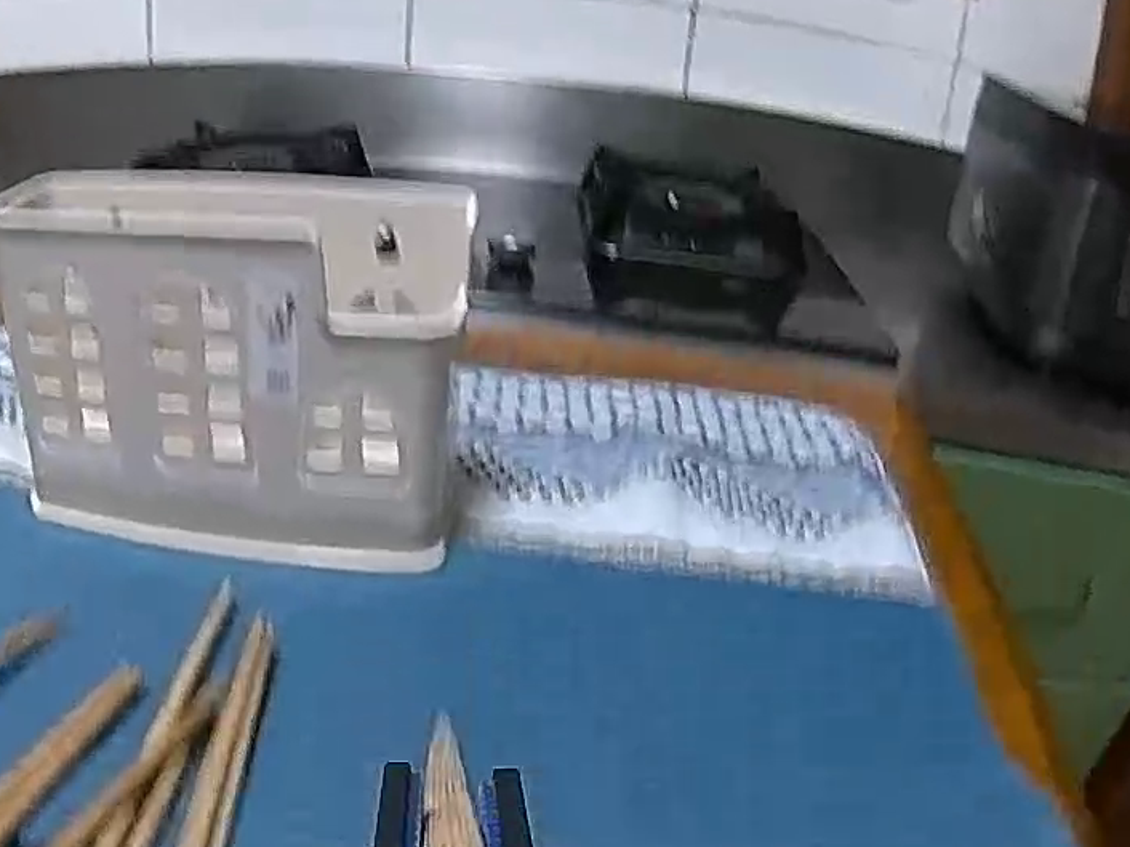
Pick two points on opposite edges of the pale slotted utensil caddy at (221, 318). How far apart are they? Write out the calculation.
Physical size ≈ 15.9 cm
Opposite edges: (202, 549), (233, 174)
Size in the image = √((233 − 202)² + (549 − 174)²) = 376 px
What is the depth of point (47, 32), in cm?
107.0
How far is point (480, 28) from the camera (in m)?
1.026
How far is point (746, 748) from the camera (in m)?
0.325
